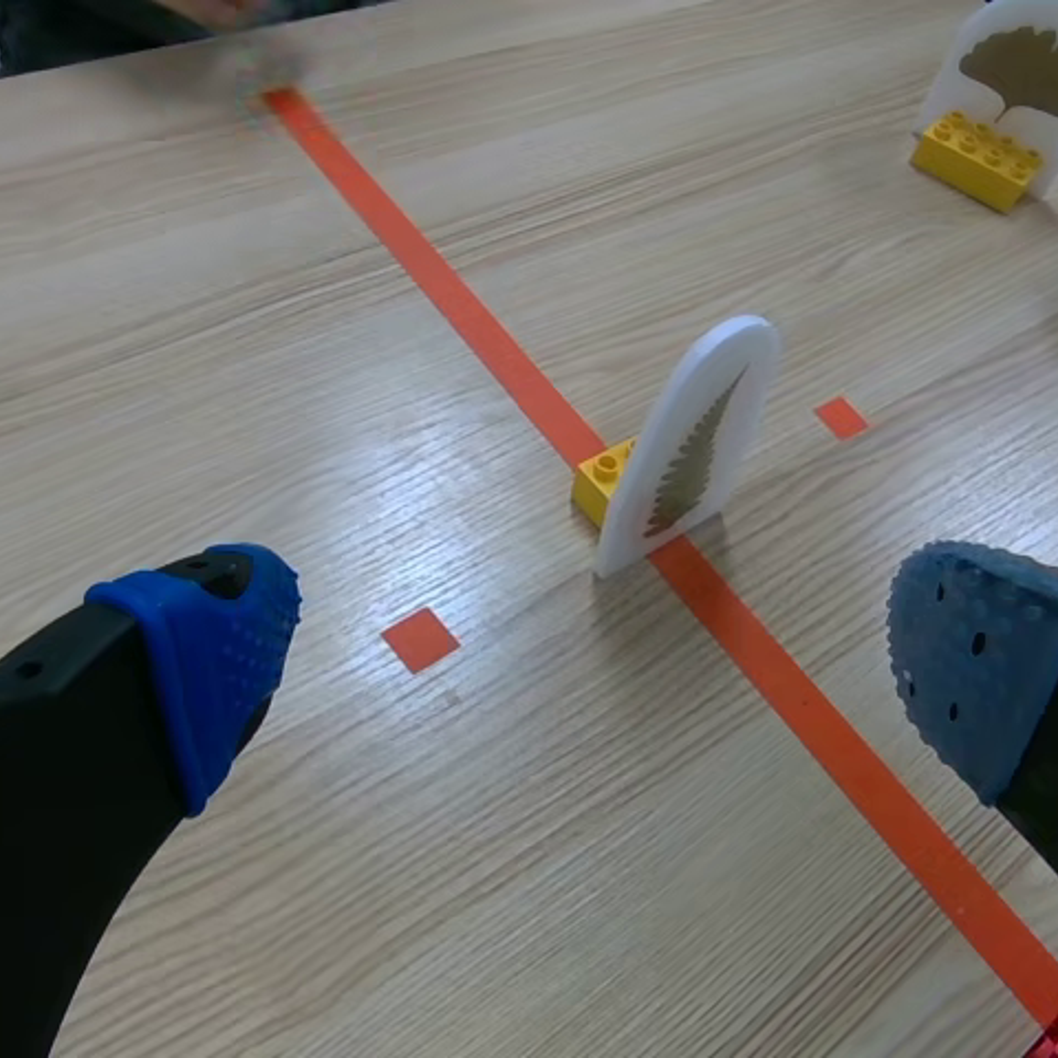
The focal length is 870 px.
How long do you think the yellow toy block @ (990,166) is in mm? Roughly 63 mm.
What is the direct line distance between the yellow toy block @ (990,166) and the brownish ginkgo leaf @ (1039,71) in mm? Roughly 51 mm in a straight line.
